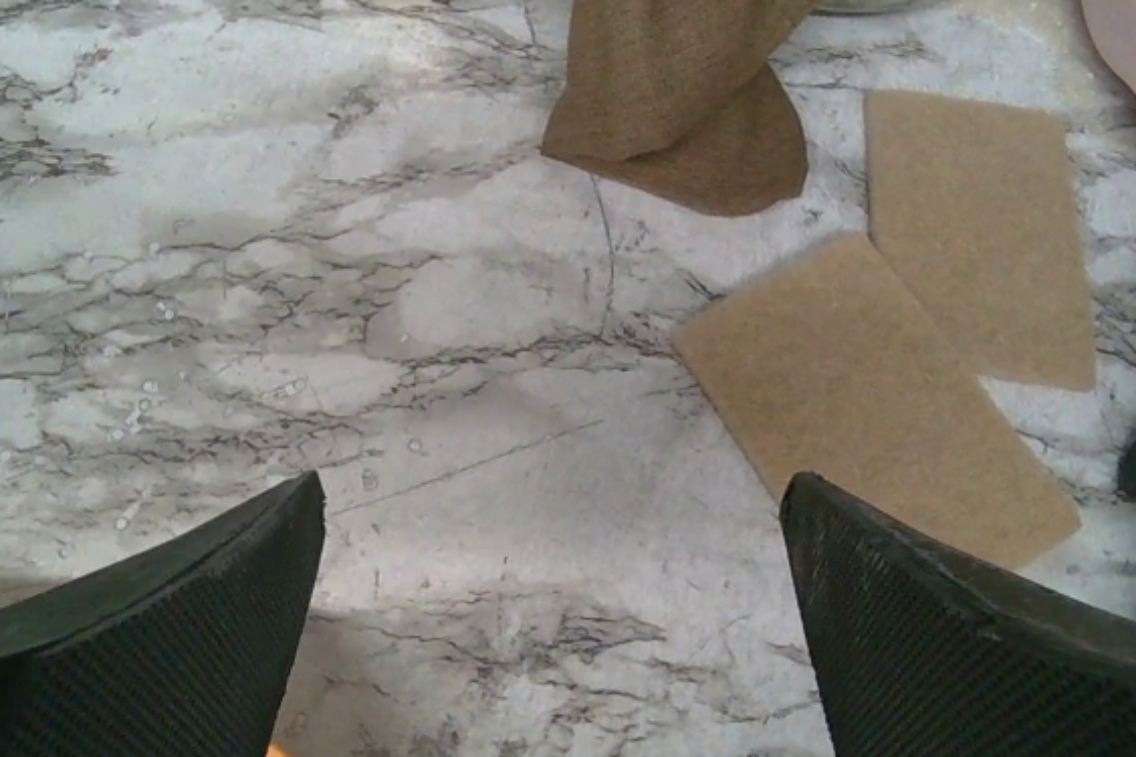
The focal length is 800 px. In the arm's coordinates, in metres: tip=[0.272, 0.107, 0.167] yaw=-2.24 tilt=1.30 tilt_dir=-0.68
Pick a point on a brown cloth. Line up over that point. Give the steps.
Brown cloth: at (674, 107)
Going straight down, the gripper lands at: (527, 629)
Offset right in the image ≈ 0.050 m
Offset up in the image ≈ 0.176 m
Image right, in the arm's axes = (cos(yaw), sin(yaw)) = (cos(-2.24), sin(-2.24)) = (-0.620, -0.784)
Image up, in the arm's axes = (-sin(yaw), cos(yaw)) = (0.784, -0.620)
Move = offset right × image right + offset up × image up = 0.050 × (-0.620, -0.784) + 0.176 × (0.784, -0.620) = (0.107, -0.148) m
Goal = tip + move = (0.272, 0.107) + (0.107, -0.148) = (0.379, -0.041) m
Length of the move = √(0.107² + (-0.148)²) = 0.183 m
Lined up to begin with (within 0.02 m)? 0.183 ≥ 0.02, so no
